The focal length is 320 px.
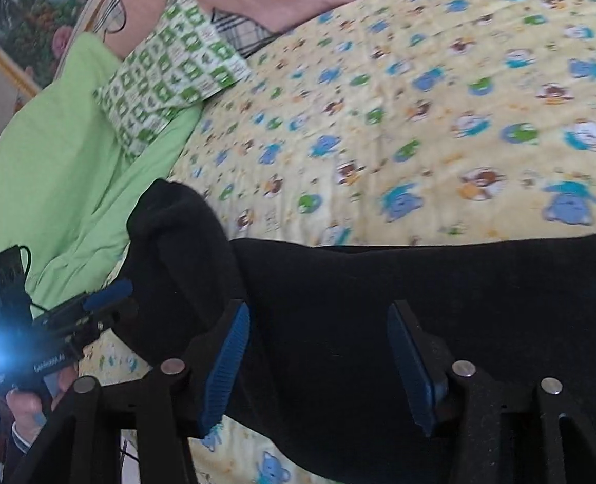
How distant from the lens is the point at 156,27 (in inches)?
20.03

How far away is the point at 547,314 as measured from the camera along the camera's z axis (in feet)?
0.328

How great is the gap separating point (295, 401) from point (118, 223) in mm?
528

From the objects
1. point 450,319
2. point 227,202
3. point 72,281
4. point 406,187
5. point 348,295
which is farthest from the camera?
point 72,281

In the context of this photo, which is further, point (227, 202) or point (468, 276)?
point (227, 202)

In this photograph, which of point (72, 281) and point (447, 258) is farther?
point (72, 281)

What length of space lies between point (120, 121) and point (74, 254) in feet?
1.005

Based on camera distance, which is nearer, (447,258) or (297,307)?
(447,258)

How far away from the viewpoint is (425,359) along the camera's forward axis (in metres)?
0.079

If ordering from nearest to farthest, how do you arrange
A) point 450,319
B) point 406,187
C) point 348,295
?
point 450,319 → point 348,295 → point 406,187

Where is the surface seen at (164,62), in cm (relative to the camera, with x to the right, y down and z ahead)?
(-28.0, -36.0, 52.9)

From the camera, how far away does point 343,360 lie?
164mm

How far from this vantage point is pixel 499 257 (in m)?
0.128

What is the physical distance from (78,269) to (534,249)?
683 mm

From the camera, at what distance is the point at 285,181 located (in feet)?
1.122

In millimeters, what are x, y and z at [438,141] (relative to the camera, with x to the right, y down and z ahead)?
(110, -78, 223)

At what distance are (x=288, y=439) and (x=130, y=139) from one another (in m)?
0.671

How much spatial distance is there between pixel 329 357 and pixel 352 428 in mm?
44

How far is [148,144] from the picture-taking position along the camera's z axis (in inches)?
24.29

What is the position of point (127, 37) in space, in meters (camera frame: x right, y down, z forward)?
(-0.416, -0.475, 0.554)

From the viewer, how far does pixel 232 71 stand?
1.794 ft

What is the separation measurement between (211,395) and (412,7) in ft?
1.498

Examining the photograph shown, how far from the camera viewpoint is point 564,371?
84 mm
